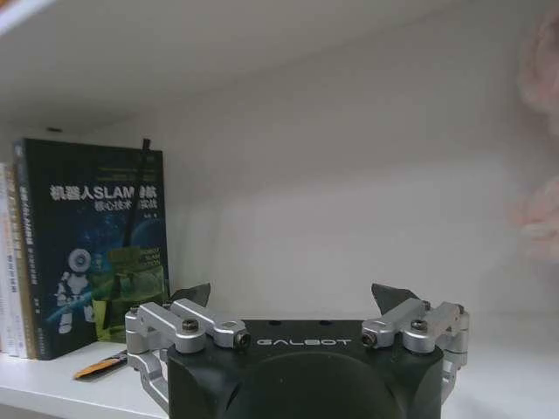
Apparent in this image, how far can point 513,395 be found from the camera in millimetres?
235

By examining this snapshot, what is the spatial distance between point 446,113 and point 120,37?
1.119ft

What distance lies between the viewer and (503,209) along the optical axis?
1.128ft

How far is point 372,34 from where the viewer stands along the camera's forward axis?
1.273ft

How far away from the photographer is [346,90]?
0.407m

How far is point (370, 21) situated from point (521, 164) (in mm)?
212

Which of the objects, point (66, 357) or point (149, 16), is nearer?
point (149, 16)

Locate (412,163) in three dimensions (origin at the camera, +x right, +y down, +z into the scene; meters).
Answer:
(0.153, -0.054, 0.380)

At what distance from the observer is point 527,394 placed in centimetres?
23.5

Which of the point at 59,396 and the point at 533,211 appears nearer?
the point at 533,211

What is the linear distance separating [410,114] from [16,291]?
506 millimetres

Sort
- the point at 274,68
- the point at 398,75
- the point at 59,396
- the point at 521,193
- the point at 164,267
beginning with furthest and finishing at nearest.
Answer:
the point at 164,267
the point at 274,68
the point at 398,75
the point at 521,193
the point at 59,396

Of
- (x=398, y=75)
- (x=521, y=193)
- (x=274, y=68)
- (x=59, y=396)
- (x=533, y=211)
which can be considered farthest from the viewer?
(x=274, y=68)

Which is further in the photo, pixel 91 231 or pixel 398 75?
pixel 91 231

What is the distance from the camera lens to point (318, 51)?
41.5 cm

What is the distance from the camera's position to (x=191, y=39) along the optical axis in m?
0.351

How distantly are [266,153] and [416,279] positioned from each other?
0.794 feet

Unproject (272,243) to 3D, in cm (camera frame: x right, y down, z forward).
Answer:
(-0.3, 4.3, 46.2)

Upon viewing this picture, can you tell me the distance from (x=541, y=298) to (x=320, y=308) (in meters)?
0.232

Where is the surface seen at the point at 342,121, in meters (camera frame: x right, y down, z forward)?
(0.081, -0.109, 0.412)

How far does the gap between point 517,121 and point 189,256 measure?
1.466 feet

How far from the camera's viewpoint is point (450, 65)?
1.174 feet

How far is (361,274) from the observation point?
0.412m
